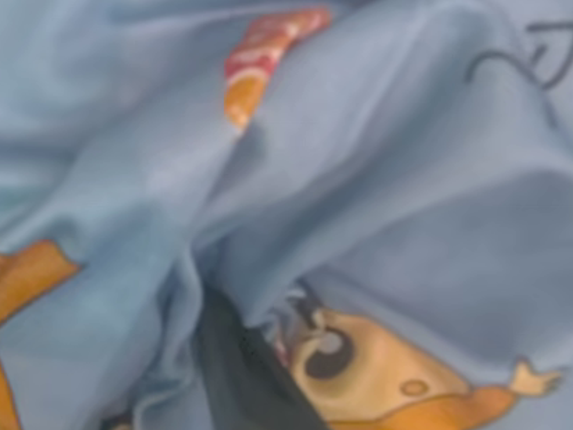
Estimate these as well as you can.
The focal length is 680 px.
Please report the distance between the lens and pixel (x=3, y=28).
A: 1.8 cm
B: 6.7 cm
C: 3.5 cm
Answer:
B
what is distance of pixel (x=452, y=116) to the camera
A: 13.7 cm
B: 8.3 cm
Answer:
B
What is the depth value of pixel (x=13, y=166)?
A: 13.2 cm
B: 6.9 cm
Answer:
B
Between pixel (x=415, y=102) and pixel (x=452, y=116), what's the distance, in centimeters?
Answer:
0.4 cm
